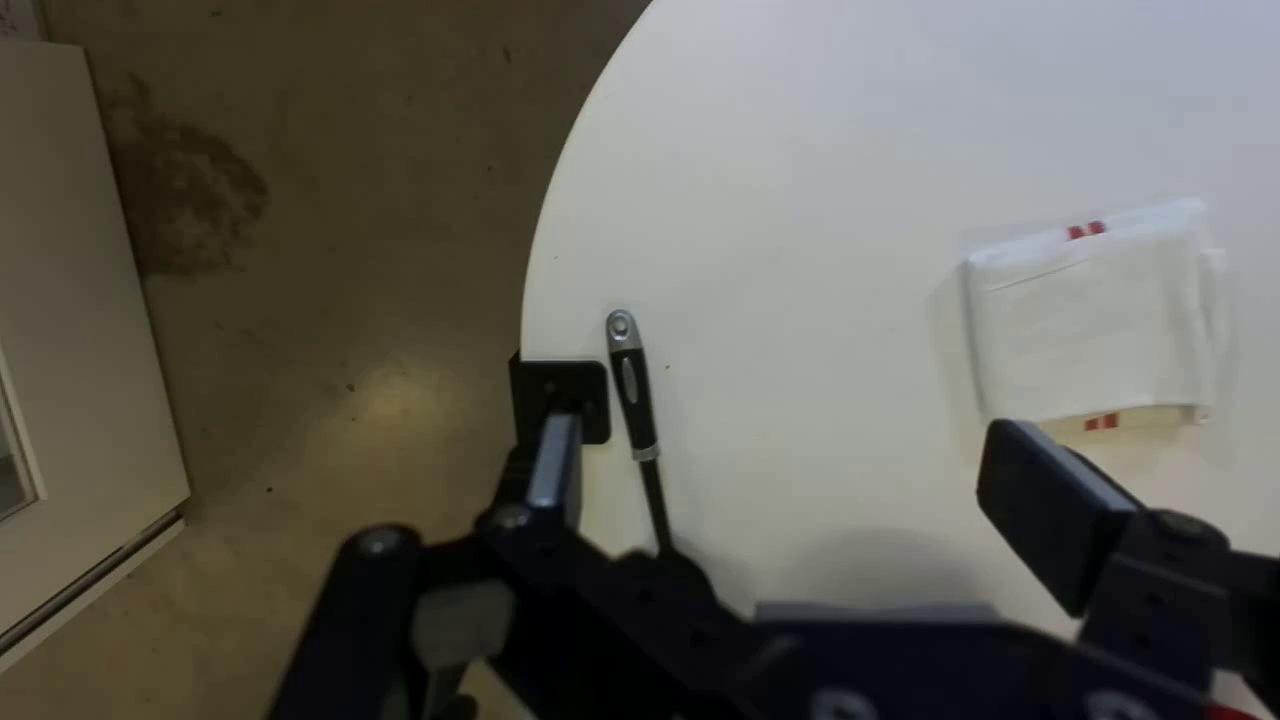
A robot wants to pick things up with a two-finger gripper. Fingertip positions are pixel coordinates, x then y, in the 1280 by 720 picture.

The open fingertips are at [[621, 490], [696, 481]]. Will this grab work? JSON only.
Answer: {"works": false, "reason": "off_balance"}

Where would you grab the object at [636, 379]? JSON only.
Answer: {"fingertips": [[619, 429], [668, 424]]}

